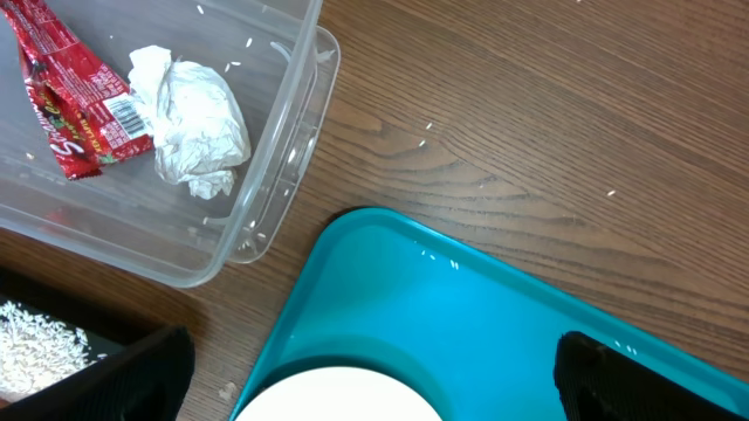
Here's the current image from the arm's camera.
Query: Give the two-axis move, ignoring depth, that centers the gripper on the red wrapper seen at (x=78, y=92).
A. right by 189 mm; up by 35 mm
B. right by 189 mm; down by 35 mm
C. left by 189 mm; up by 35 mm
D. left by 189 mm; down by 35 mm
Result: C. left by 189 mm; up by 35 mm
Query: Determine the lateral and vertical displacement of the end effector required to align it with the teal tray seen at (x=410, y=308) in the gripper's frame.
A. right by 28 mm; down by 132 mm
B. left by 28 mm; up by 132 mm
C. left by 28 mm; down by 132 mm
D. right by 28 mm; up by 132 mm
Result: A. right by 28 mm; down by 132 mm
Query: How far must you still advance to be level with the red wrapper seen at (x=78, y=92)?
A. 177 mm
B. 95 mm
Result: A. 177 mm
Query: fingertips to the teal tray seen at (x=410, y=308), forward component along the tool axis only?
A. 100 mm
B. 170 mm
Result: B. 170 mm
